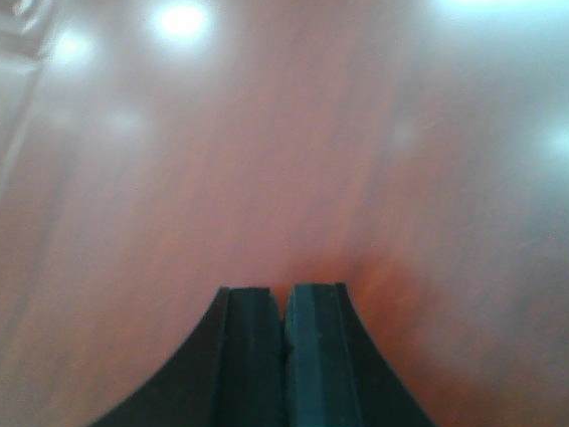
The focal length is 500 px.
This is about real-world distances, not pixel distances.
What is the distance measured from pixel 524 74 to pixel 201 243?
112mm

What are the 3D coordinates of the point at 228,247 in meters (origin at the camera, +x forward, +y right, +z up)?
(0.165, -0.019, -0.011)

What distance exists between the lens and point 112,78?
19.0cm

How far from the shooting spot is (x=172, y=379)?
7.9 centimetres

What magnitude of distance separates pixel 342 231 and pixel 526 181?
2.07 inches

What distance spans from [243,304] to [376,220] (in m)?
0.061

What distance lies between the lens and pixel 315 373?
3.27 inches

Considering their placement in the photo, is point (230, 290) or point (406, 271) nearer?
point (230, 290)

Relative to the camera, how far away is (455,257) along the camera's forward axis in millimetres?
141

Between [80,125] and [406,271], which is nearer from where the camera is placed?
[406,271]

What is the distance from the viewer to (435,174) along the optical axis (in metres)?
0.145

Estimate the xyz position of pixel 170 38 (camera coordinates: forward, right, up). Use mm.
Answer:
(187, -43, 67)

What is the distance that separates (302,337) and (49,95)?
15.9 centimetres

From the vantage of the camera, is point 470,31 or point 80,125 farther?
point 80,125

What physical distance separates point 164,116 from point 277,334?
0.372 feet

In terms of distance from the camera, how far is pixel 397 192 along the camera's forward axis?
0.148 metres

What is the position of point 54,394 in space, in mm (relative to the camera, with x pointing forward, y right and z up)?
(180, -82, -64)

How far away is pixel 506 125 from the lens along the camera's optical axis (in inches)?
5.57

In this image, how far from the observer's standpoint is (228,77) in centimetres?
17.6

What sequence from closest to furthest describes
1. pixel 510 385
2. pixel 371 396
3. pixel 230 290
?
pixel 371 396
pixel 230 290
pixel 510 385

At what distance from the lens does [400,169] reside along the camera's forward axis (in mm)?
149

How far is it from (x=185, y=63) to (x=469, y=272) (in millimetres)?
122

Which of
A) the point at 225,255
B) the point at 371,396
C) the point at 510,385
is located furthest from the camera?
the point at 225,255
